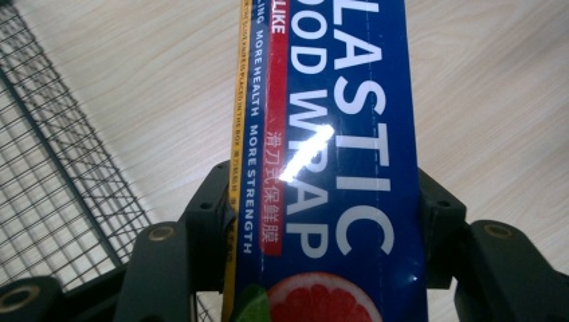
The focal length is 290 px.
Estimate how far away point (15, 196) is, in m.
0.22
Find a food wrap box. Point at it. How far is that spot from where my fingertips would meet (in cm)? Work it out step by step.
Where the fingertips would meet: pixel (311, 177), depth ~ 11.2 cm
Food wrap box: pixel (326, 260), depth ~ 7.0 cm
Ahead = object depth - fingertip depth = 7.0 - 11.2 = -4.2 cm
Right of the fingertips ~ 0.0 cm
Down from the fingertips ~ 1.8 cm
Straight-line distance = sqrt(ahead**2 + right**2 + down**2) = sqrt((-4.2)**2 + 0.0**2 + 1.8**2) = 4.6 cm
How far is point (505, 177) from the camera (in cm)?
25.4
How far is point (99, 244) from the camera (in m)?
0.22
